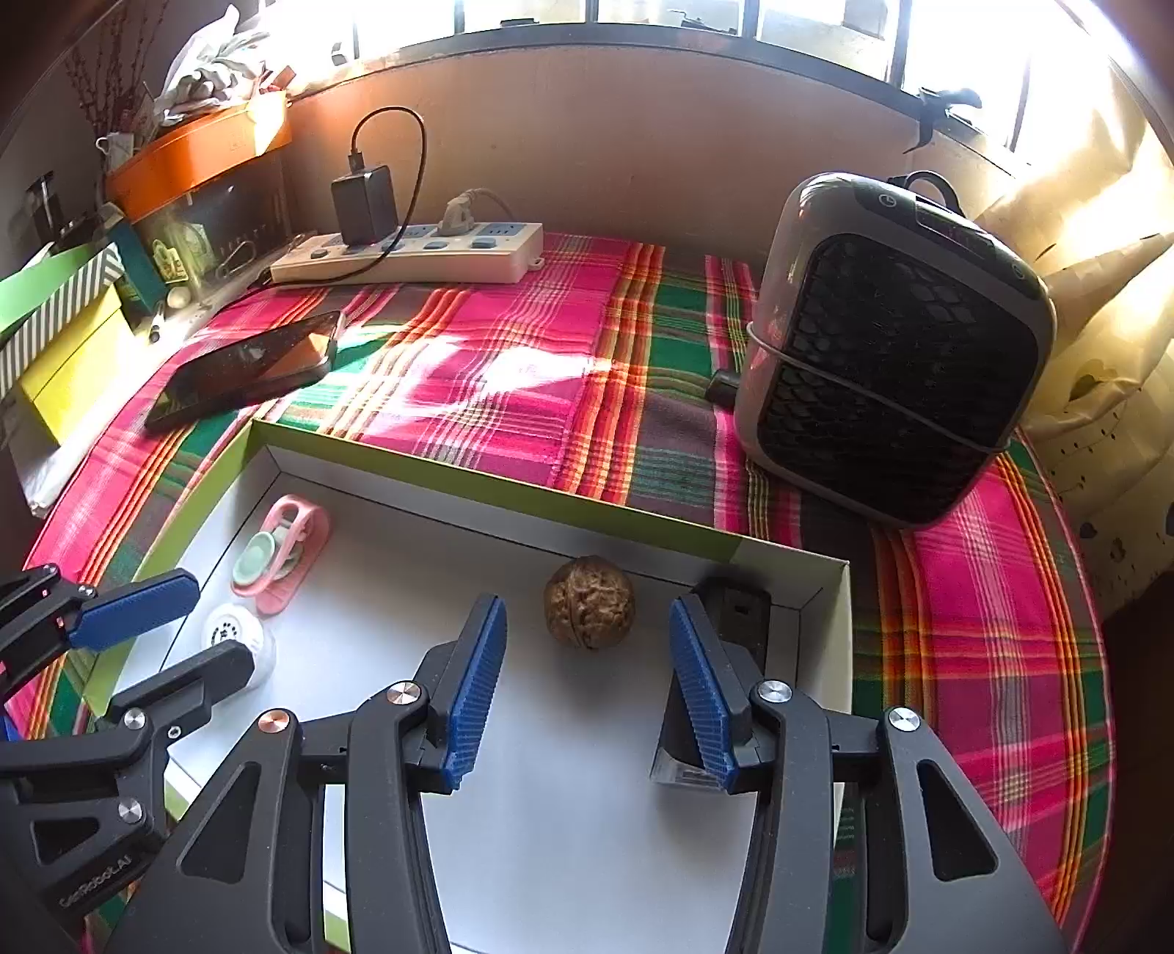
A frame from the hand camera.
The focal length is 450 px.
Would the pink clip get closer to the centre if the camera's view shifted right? No.
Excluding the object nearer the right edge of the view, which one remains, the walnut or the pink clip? The pink clip.
